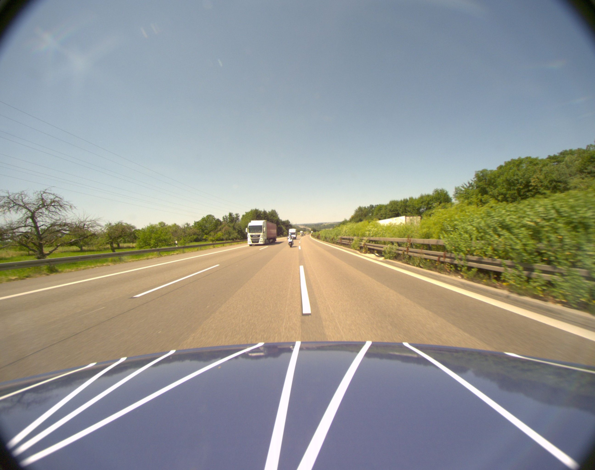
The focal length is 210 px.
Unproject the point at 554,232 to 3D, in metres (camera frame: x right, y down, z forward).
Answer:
(4.99, -0.09, 4.08)

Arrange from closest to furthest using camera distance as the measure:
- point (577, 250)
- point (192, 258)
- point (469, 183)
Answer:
point (577, 250) < point (192, 258) < point (469, 183)

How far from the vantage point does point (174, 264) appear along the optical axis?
13.6 metres

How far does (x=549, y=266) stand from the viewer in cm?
402

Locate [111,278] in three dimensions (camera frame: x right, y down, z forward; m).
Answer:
(-8.26, 1.83, 9.24)

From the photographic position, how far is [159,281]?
26.5 ft

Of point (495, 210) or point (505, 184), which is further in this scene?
point (505, 184)

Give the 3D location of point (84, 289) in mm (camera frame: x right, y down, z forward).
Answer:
(-7614, 1837, 7437)

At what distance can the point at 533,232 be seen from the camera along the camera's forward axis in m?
4.60

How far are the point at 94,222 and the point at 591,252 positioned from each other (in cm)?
3878

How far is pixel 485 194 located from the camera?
3633 cm

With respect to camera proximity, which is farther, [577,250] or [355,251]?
[355,251]

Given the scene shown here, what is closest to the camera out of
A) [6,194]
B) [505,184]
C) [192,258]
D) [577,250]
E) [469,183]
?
[577,250]

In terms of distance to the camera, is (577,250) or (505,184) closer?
(577,250)

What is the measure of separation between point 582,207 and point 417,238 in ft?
20.6

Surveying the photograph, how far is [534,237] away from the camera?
4.26 metres

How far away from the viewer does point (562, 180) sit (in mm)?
24095

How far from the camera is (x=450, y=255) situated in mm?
7474

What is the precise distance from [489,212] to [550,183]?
32.5 meters

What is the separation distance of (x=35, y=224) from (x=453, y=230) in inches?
1534

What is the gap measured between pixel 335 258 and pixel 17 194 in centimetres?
3448

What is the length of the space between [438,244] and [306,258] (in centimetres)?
809

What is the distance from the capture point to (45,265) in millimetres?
10334
